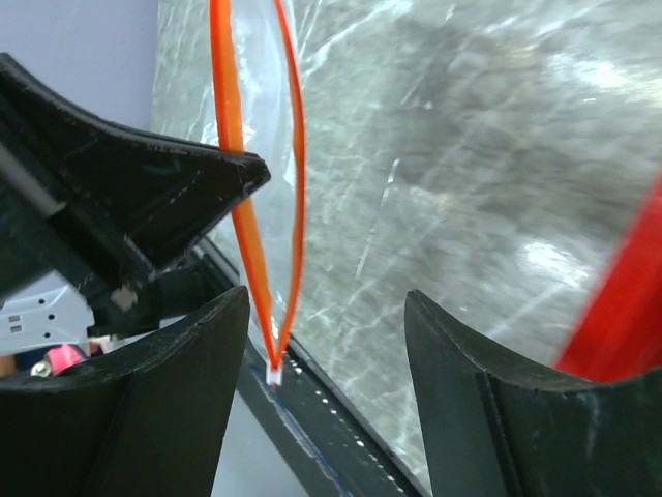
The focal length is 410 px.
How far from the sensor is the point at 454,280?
0.889 feet

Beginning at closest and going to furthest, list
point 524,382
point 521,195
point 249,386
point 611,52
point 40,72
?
point 524,382
point 611,52
point 521,195
point 249,386
point 40,72

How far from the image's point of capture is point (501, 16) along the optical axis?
0.23 metres

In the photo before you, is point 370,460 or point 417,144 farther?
point 370,460

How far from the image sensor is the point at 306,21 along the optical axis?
0.35 meters

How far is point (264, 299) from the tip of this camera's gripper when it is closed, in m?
0.09

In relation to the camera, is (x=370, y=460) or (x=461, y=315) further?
(x=370, y=460)

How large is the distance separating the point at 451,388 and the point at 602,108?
0.604ft

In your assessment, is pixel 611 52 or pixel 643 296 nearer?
pixel 643 296

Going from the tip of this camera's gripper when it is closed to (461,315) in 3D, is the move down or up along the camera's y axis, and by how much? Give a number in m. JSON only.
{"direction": "down", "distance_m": 0.027}

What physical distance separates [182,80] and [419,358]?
56.0 cm

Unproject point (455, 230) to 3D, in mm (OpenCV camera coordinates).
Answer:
(76, -11, 266)

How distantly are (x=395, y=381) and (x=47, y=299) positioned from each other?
0.36 m

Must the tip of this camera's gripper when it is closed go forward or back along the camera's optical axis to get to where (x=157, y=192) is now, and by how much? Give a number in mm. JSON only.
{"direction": "forward", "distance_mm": 35}

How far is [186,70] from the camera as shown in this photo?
538 mm

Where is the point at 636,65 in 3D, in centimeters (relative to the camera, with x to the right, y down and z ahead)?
(13.8, -8.4, 18.6)

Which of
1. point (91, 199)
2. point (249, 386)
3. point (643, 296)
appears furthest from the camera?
point (249, 386)

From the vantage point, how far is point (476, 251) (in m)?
0.26

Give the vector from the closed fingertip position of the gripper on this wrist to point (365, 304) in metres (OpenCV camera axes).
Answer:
(0.027, 0.030, 0.187)

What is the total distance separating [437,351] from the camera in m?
0.10

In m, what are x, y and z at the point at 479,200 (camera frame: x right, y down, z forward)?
(0.087, -0.029, 0.252)

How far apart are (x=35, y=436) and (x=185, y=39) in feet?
1.93

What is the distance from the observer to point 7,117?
13.8cm

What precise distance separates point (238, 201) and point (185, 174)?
0.03m

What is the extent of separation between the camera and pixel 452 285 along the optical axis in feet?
0.90

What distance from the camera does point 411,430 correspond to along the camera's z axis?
31.4 centimetres

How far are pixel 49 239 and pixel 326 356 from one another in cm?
27.4
